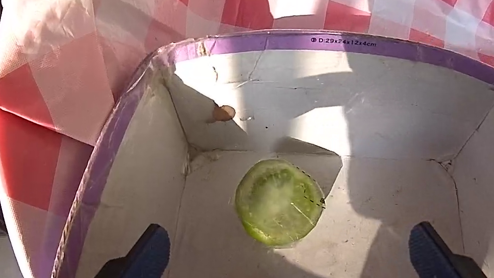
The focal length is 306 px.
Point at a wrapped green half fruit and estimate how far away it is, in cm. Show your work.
Pixel: (279, 209)
Edge pixels: (240, 179), (313, 228)
Size in the image = sqrt((313 - 240)^2 + (228 - 179)^2) = 88 px
True size: about 6.1 cm
Distance from the camera = focal length * true size / size in the image = 306 * 6.1 / 88 = 21.2 cm
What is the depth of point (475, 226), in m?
0.210
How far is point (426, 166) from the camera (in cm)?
25.8
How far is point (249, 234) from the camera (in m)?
0.208
